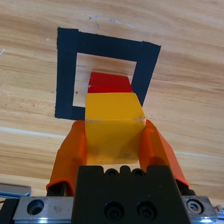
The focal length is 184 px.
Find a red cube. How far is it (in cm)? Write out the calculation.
Location: (110, 83)
Opposite edges: (88, 82), (129, 82)
Apparent span = 129 - 88 = 41 px
True span ~ 4.2 cm
Distance = focal length * true span / apparent span = 184 * 4.2 / 41 = 18.8 cm
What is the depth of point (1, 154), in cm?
26.1
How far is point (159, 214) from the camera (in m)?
0.062
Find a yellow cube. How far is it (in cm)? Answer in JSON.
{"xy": [113, 125], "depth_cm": 12.3}
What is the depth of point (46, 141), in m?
0.248
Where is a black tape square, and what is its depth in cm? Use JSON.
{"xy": [66, 70], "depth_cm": 19.6}
